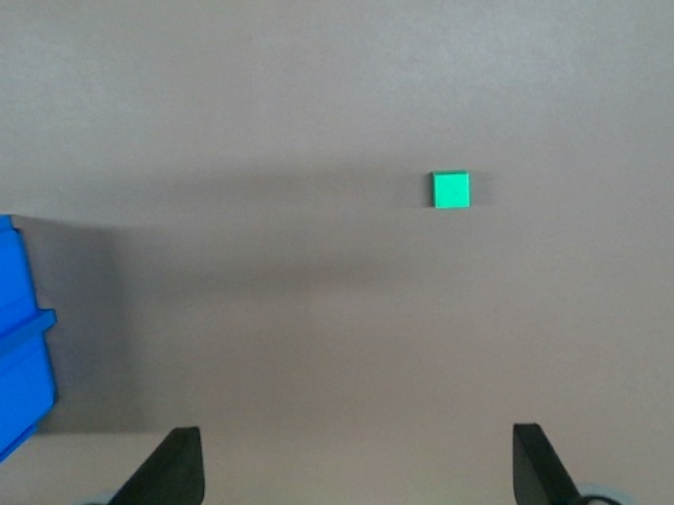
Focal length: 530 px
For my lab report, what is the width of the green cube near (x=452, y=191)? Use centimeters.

3.9cm

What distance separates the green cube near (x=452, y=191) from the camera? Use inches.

21.1in

